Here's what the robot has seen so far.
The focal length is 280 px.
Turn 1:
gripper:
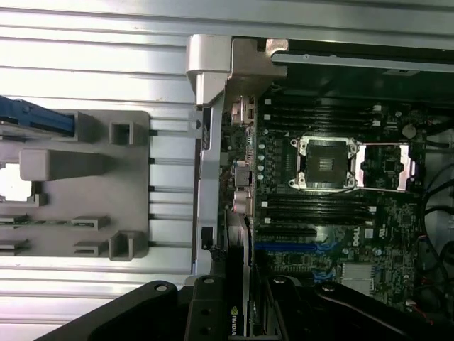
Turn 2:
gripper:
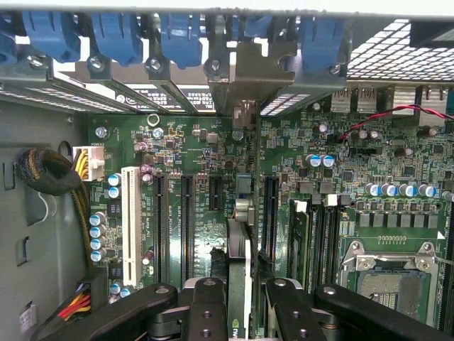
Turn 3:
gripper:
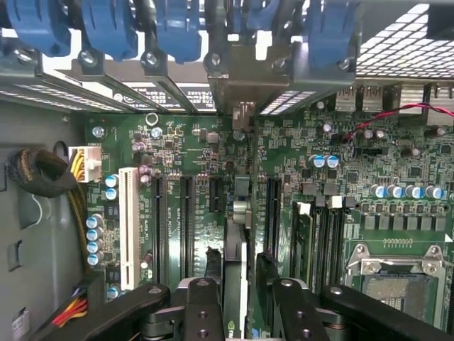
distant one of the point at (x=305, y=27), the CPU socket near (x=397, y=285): CPU socket near (x=397, y=285)
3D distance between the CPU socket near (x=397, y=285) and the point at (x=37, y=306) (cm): 24.4
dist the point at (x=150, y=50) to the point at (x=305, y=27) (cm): 4.7
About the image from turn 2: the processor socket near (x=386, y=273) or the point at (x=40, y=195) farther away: processor socket near (x=386, y=273)
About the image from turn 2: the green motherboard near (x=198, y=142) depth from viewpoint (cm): 20.5
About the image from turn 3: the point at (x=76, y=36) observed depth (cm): 8.4
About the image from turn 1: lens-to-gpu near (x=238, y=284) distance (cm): 13.5
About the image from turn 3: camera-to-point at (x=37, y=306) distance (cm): 16.4
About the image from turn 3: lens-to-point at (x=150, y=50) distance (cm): 8.6
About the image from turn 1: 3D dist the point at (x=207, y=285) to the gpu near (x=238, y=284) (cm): 3.5
